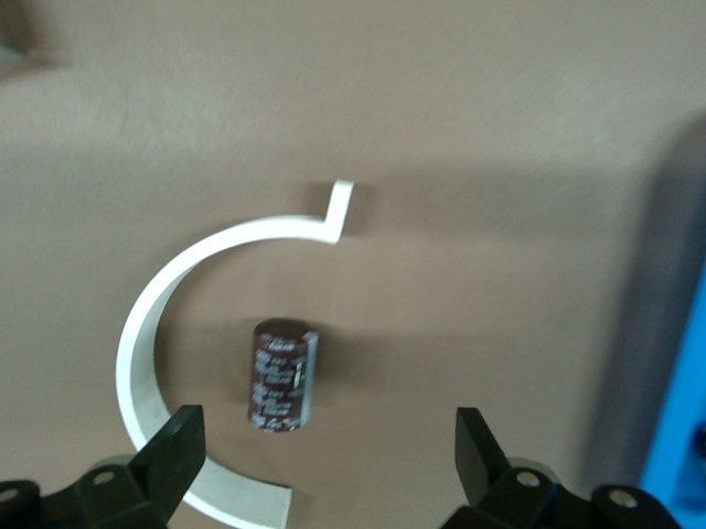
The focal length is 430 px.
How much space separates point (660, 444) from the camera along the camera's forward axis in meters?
0.208

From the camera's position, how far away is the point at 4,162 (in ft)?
0.633

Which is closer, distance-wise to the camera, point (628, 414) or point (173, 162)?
point (173, 162)

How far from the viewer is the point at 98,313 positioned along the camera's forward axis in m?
0.212

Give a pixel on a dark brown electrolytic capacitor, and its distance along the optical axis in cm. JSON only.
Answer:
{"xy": [281, 375], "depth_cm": 19.1}

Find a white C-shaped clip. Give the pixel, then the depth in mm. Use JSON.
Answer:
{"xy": [149, 320], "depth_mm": 193}

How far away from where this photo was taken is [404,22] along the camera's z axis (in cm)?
18.1

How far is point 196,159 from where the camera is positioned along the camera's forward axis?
19.4 centimetres

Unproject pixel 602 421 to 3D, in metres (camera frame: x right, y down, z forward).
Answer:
(0.135, 0.083, 0.232)

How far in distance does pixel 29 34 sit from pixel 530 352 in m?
0.271

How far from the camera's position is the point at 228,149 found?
7.60 inches

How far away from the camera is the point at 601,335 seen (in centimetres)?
21.8

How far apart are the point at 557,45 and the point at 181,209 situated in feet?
0.601

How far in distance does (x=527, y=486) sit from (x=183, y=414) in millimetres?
105

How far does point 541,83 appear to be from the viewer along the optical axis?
0.187 metres

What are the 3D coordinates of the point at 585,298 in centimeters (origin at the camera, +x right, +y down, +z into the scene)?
(11.5, 1.4, 21.3)

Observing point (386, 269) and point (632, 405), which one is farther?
point (632, 405)

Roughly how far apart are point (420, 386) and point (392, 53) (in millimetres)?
161

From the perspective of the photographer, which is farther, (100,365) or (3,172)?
(100,365)
